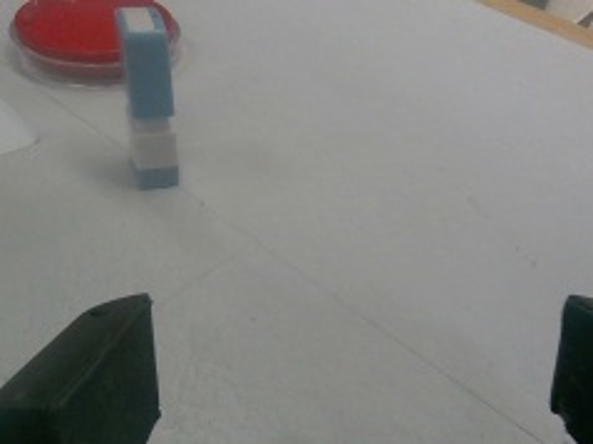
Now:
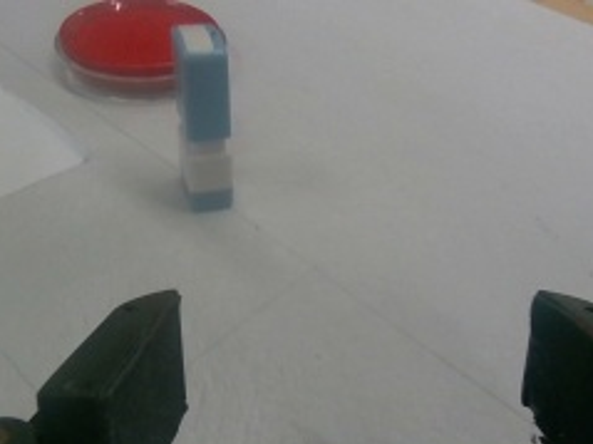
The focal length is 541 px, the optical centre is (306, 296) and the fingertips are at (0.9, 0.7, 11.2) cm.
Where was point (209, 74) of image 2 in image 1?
[150, 53]
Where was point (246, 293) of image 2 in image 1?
[189, 264]
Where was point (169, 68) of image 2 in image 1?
[121, 54]
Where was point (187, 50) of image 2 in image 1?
[128, 30]
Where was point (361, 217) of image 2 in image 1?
[303, 196]
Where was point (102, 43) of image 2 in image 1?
[56, 29]
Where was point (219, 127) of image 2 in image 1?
[162, 105]
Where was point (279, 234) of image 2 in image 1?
[223, 210]
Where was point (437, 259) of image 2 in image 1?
[376, 236]
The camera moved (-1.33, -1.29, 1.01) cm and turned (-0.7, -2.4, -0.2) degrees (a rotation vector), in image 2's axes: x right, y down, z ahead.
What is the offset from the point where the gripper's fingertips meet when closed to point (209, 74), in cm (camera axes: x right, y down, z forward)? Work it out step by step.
In image 1: (150, 53)
Lens distortion: small
Corrected for the turn = (150, 53) rotated by (0.7, 2.4, 0.2) degrees = (174, 47)
Disparity in x = 174 - 209 = -35 px
Pixels from centre = 174 - 306 = -132 px
Depth = (focal length × move right - pixels from centre × move ahead) / disparity = (541 × (-1.33) - (-132) × 1.01) / (-35) = (-719.53 - (-133.32)) / (-35) = -586.21 / (-35) = 16.7 cm
Right of the camera = (x - centre x) × depth / focal length = (209 - 306) × 16.7 / 541 = -3.0 cm
Down from the camera = (y - centre y) × depth / focal length = (74 - 296) × 16.7 / 541 = -6.9 cm
Offset = (right, down, depth) - fingertips = (-3.0, -6.9, 16.7) - (0.9, 0.7, 11.2) = (-3.9, -7.6, 5.5) cm
Between the fingers? no
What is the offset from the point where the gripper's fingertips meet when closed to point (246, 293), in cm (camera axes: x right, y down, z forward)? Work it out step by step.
In image 1: (189, 264)
Lens distortion: small
Corrected for the turn = (189, 264) rotated by (0.7, 2.4, 0.2) degrees = (213, 257)
Disparity in y = 257 - 293 = -36 px
Pixels from centre = 257 - 296 = -39 px
Depth = (focal length × move down - pixels from centre × move ahead) / disparity = (541 × (-1.29) - (-39) × 1.01) / (-36) = (-697.89 - (-39.39)) / (-36) = -658.5 / (-36) = 18.3 cm
Right of the camera = (x - centre x) × depth / focal length = (246 - 306) × 18.3 / 541 = -2.0 cm
Down from the camera = (y - centre y) × depth / focal length = (293 - 296) × 18.3 / 541 = -0.1 cm
Offset = (right, down, depth) - fingertips = (-2.0, -0.1, 18.3) - (0.9, 0.7, 11.2) = (-2.9, -0.8, 7.1) cm
Between the fingers? no
